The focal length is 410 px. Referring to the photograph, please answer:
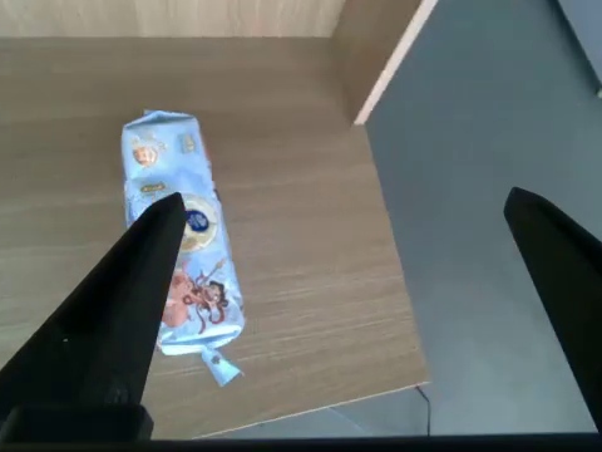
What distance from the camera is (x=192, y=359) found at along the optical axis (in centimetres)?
41.5

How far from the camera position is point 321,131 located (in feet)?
1.738

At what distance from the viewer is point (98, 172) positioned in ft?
1.485

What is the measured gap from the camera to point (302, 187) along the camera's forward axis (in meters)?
0.501

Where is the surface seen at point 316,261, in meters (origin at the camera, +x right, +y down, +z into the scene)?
(0.019, 0.042, 0.475)

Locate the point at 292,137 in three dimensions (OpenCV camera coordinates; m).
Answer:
(-0.009, -0.113, 0.519)

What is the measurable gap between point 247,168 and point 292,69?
6.40 inches

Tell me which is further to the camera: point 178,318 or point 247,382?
point 247,382

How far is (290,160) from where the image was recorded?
0.508 m

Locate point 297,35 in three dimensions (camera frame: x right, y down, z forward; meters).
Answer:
(-0.003, -0.268, 0.570)

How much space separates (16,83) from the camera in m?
0.463

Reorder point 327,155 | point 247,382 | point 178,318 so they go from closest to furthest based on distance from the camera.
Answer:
point 178,318, point 247,382, point 327,155

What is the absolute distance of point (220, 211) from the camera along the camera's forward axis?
0.363 meters

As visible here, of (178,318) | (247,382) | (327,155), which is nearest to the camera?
(178,318)

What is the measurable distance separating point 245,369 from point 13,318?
22.9cm

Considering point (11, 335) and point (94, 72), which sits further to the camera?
point (94, 72)

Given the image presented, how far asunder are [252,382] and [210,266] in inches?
5.99

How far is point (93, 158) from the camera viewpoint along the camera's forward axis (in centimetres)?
45.6

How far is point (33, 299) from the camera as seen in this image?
402 mm

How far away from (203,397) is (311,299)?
15.0 cm

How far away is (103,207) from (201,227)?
16.1 cm

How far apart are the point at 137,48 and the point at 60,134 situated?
14.6 centimetres
